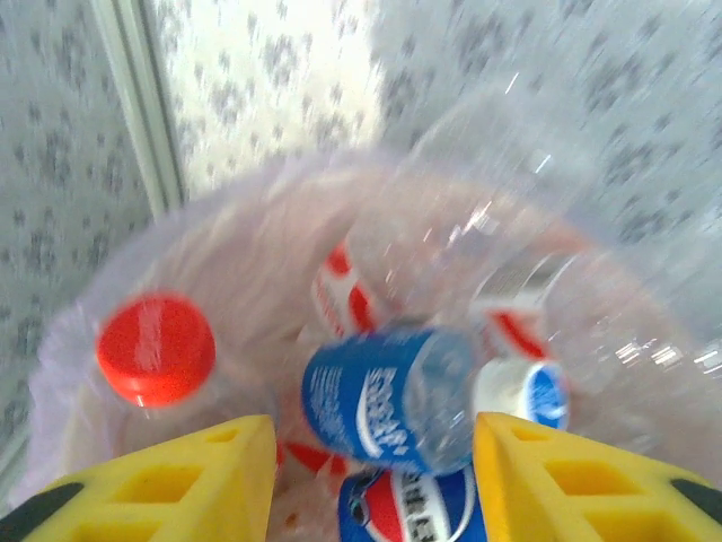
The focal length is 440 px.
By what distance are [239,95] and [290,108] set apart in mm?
56

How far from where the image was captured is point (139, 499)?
0.067 m

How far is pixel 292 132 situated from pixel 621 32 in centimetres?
31.4

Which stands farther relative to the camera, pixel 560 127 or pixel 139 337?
pixel 560 127

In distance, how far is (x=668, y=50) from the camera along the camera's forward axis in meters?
0.341

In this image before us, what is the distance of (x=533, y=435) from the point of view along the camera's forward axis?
0.078 metres

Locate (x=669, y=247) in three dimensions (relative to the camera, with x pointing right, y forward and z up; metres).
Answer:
(0.334, 0.483, 0.026)

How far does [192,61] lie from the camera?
17.41 inches

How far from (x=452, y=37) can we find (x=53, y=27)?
0.322m

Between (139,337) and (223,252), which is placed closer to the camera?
(139,337)

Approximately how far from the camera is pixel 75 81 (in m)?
0.385

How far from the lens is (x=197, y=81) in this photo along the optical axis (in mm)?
460

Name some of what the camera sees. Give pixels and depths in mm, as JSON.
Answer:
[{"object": "blue-labelled bottle", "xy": [389, 395], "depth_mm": 171}, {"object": "pink bag", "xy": [243, 237], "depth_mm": 216}, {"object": "red-capped bottle", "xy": [156, 349], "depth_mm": 119}]

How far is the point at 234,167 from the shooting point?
1.779 feet

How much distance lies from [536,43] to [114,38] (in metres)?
0.375

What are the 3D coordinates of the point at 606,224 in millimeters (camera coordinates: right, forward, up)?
(261, 479, 52)

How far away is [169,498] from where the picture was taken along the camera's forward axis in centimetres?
7.1

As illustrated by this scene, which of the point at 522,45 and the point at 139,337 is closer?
the point at 139,337
